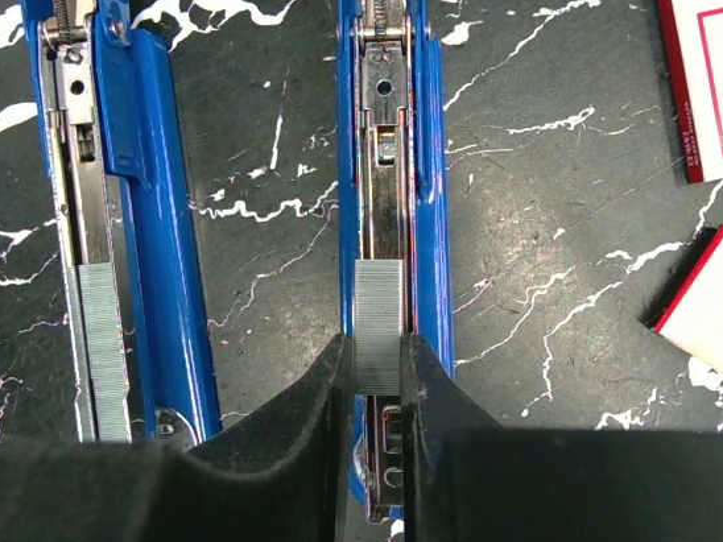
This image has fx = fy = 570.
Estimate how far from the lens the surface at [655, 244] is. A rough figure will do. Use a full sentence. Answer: The depth of the surface at [655, 244] is 17 centimetres.
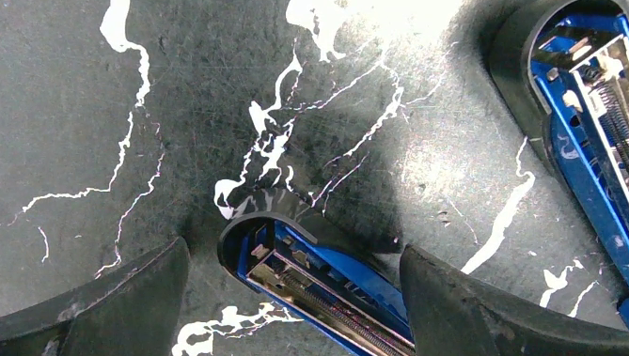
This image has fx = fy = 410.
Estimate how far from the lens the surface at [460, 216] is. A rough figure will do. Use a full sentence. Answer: The depth of the surface at [460, 216] is 15 centimetres.
